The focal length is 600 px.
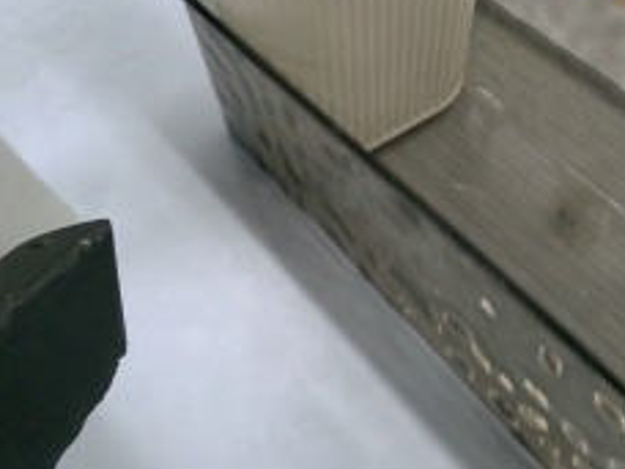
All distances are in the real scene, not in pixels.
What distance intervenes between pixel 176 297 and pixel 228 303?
2.0cm

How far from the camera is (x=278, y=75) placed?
0.171m

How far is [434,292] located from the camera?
165 mm

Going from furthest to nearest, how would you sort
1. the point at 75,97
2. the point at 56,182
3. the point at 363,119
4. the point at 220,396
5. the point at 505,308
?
the point at 75,97
the point at 56,182
the point at 363,119
the point at 220,396
the point at 505,308

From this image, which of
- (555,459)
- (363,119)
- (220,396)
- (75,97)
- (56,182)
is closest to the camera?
(555,459)

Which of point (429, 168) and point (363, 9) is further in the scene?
point (429, 168)

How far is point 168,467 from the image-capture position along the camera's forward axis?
194 millimetres

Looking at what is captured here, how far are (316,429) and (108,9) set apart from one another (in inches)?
9.31

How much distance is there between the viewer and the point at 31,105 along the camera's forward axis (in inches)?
10.94

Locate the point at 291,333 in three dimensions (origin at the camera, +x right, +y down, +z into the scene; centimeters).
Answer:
(-0.7, 3.4, 21.2)

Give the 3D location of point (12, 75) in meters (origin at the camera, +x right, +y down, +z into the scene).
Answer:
(-0.142, -0.076, 0.289)

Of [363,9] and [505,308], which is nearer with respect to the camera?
[505,308]

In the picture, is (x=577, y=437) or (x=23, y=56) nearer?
(x=577, y=437)

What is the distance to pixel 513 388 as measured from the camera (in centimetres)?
15.9

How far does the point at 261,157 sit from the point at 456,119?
0.086 m

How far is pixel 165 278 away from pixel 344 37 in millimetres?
110

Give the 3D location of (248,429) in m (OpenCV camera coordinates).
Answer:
(-0.020, 0.063, 0.197)

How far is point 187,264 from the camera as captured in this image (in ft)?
0.754

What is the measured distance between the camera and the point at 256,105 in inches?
7.85

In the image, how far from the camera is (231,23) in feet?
0.603

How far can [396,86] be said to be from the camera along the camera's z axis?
0.219 meters

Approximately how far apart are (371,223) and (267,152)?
0.066 m

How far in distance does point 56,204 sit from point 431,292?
0.466 ft
